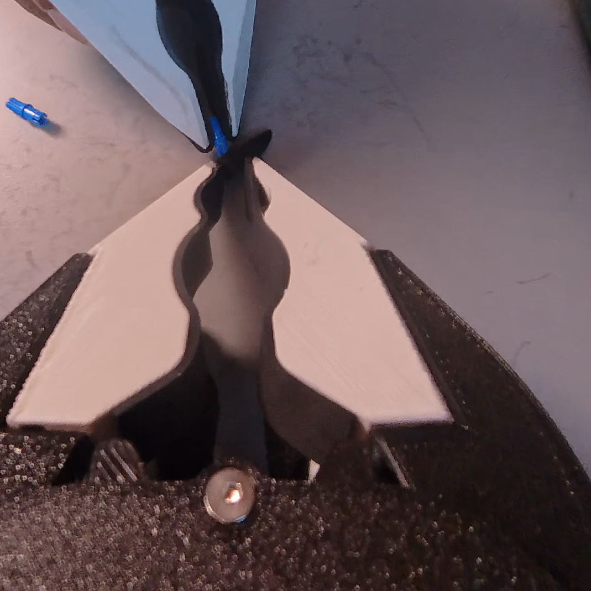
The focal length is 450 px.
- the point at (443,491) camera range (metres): 0.065
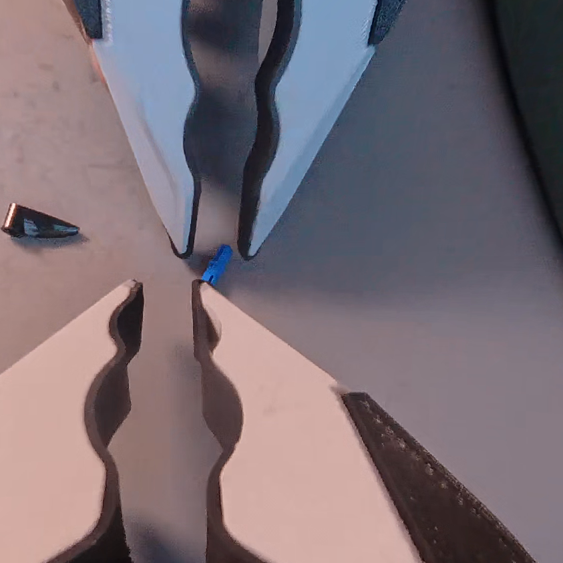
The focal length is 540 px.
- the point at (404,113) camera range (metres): 0.220
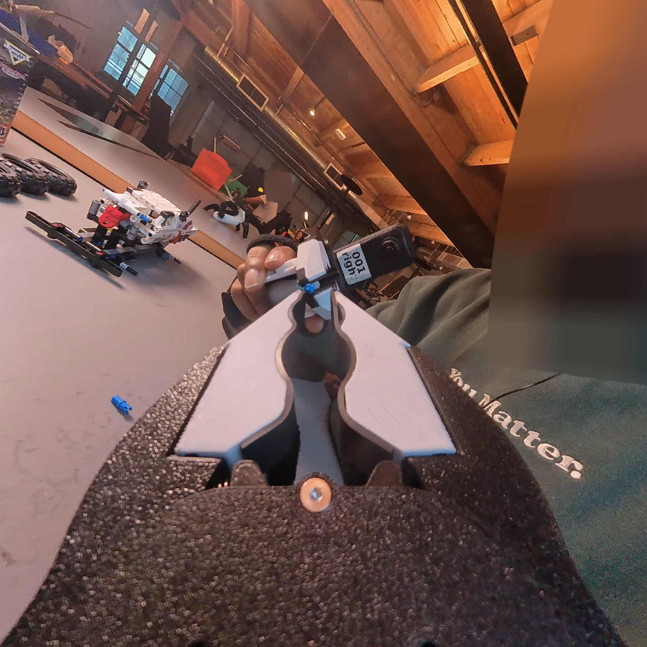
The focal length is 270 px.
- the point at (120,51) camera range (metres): 3.644
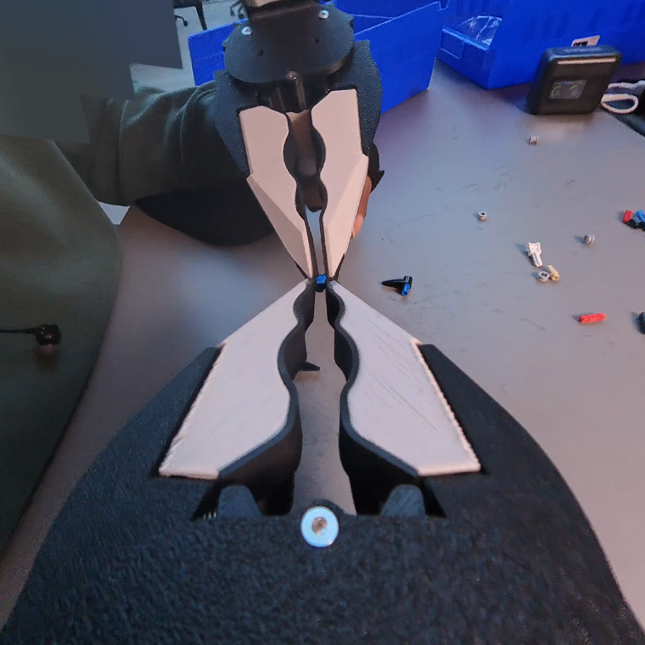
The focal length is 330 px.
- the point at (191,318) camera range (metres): 0.254
